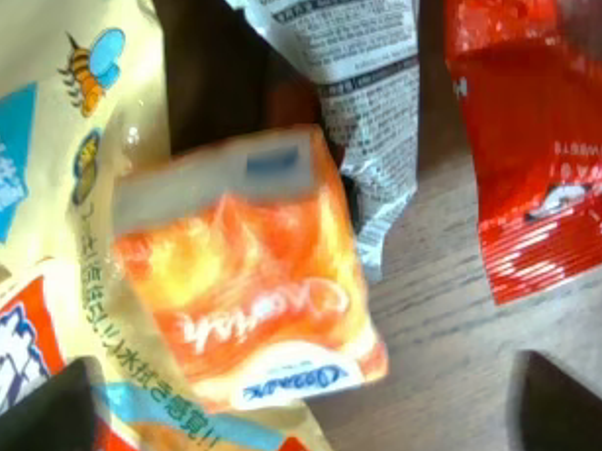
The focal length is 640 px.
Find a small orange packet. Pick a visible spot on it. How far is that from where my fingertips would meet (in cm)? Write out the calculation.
Where the fingertips would meet: pixel (304, 389), depth ≈ 9.5 cm
Small orange packet: pixel (234, 230), depth ≈ 14.2 cm
Forward = object depth - fingertip depth = 14.2 - 9.5 = 4.7 cm
Right of the fingertips ≈ -1.6 cm
Down from the fingertips ≈ -1.9 cm
Total distance = √(forward² + right² + down²) = √(4.7² + (-1.6)² + (-1.9)²) = 5.3 cm
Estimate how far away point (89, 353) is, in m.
0.168
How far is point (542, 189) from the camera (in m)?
0.189
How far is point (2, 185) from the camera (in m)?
0.119
